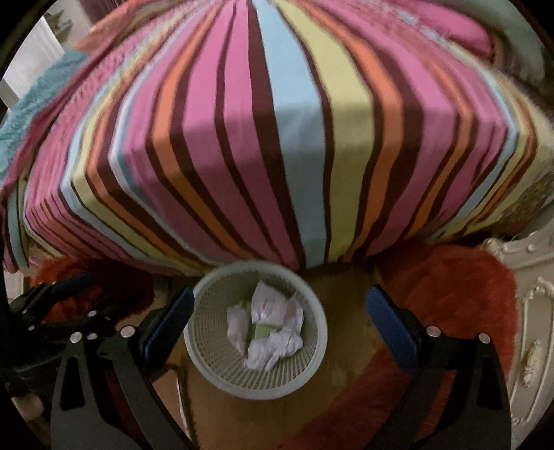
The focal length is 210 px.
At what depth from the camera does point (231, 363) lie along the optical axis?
1.198ft

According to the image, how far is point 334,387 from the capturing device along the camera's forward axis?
17.66 inches

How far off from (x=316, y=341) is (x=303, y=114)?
332 millimetres

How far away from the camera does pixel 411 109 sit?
4.70 inches

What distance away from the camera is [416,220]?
0.242m

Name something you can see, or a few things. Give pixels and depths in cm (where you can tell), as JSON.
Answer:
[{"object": "papers", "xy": [270, 349], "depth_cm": 37.5}, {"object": "cream carved cabinet", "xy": [530, 311]}]

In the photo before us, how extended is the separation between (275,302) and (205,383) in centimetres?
39.3

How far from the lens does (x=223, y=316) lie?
0.448 meters

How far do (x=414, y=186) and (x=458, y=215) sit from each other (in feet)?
0.496

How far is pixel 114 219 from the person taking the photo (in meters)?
0.200

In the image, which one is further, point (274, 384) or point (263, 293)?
point (263, 293)

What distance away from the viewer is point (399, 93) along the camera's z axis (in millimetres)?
119

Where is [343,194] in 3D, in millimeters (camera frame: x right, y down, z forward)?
(59, -31, 193)

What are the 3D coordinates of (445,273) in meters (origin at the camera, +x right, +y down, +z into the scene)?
(0.173, 0.049, 0.170)

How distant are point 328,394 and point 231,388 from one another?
1.061 feet

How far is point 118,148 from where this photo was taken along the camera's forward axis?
0.140 meters

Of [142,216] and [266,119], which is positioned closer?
[266,119]

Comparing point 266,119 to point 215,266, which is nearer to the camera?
point 266,119
